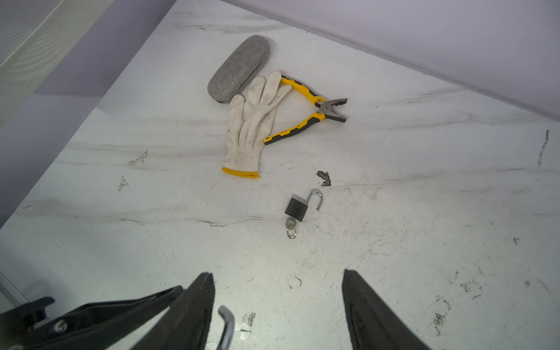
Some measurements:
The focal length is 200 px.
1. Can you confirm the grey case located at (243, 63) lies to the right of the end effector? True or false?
false
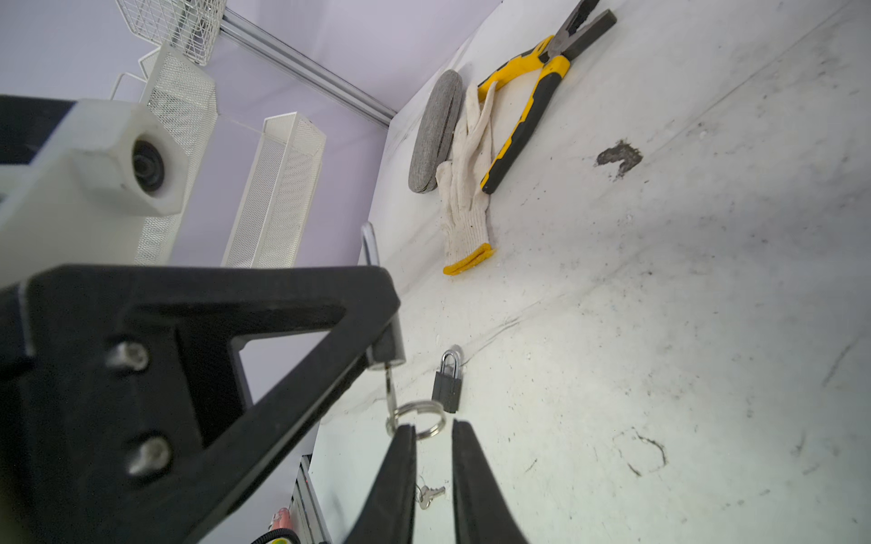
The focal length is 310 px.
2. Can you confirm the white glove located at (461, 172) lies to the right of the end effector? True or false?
true
